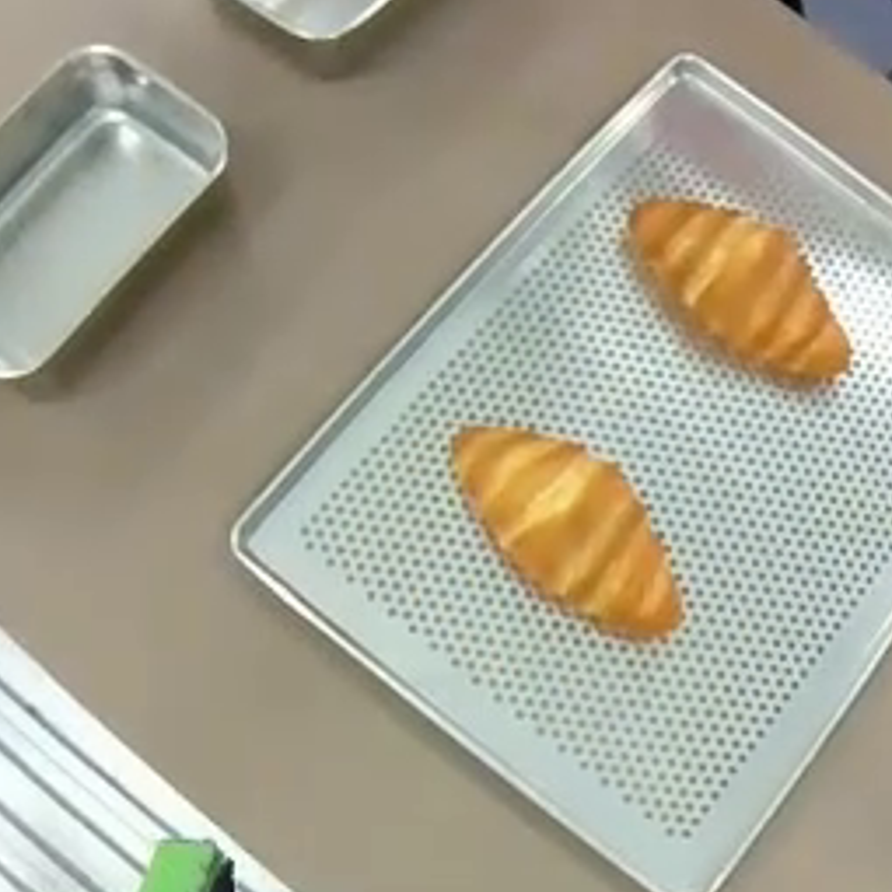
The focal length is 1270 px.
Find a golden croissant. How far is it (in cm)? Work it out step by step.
Pixel: (561, 508)
Opposite edges: (474, 427), (674, 627)
Span in the image = √((674 - 474)² + (627 - 427)²) = 283 px
Physical span ≈ 14.3 cm
Distance from the camera = focal length · physical span / span in the image = 1270 · 14.3 / 283 = 64.2 cm
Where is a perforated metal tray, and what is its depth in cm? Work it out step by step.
Pixel: (809, 508)
Opposite edges: (450, 292), (890, 638)
Span in the image = √((890 - 450)² + (638 - 292)²) = 560 px
Physical span ≈ 30.7 cm
Distance from the camera = focal length · physical span / span in the image = 1270 · 30.7 / 560 = 69.6 cm
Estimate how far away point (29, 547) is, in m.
0.628
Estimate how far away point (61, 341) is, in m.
0.600
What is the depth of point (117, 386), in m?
0.657
